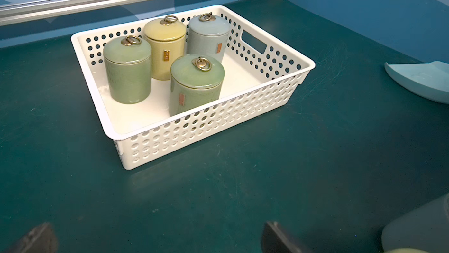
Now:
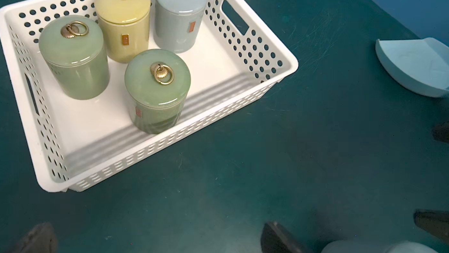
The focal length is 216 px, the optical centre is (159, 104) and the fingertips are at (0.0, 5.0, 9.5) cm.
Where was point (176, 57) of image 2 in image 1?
[211, 57]
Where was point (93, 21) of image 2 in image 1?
[143, 38]
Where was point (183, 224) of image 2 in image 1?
[227, 202]
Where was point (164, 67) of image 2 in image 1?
[203, 59]
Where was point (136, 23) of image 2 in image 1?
[175, 41]
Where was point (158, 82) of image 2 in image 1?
[199, 68]
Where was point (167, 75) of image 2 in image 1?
[206, 65]
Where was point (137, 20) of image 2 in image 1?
[176, 39]
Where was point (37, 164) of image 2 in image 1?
[102, 117]
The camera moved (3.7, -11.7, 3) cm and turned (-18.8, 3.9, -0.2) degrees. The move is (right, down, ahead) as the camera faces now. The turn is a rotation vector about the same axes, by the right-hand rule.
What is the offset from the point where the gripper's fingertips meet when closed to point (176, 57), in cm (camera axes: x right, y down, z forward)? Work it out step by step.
Same point in image 1: (211, 57)
Lens distortion: small
With the camera's turn undone = (211, 57) rotated by (18.8, -3.9, 0.2) degrees = (202, -25)
Disparity in y = -25 − 57 = -82 px
Pixels from centre = -25 − 104 = -129 px
Depth = (focal length × move down − pixels from centre × move ahead) / disparity = (216 × (-11.7) − (-129) × 3) / (-82) = (-2527.2 − (-387)) / (-82) = -2140.2 / (-82) = 26.1 cm
Right of the camera ≈ 2.1 cm
Down from the camera ≈ -5.3 cm
From the fingertips = (right, down, depth) − fingertips = (2.1, -5.3, 26.1) − (0.0, 5.0, 9.5) = (2.1, -10.3, 16.6) cm
Between the fingers? no
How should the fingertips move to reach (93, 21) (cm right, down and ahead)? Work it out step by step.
Same point in image 1: (143, 38)
Lens distortion: small
With the camera's turn undone = (143, 38) rotated by (18.8, -3.9, 0.2) degrees = (124, -53)
Disparity in y = -53 − 21 = -74 px
Pixels from centre = -53 − 104 = -157 px
Depth = (focal length × move down − pixels from centre × move ahead) / disparity = (216 × (-11.7) − (-157) × 3) / (-74) = (-2527.2 − (-471)) / (-74) = -2056.2 / (-74) = 27.8 cm
Right of the camera ≈ -8.5 cm
Down from the camera ≈ -9.9 cm
From the fingertips = (right, down, depth) − fingertips = (-8.5, -9.9, 27.8) − (0.0, 5.0, 9.5) = (-8.5, -14.9, 18.3) cm
Between the fingers? no
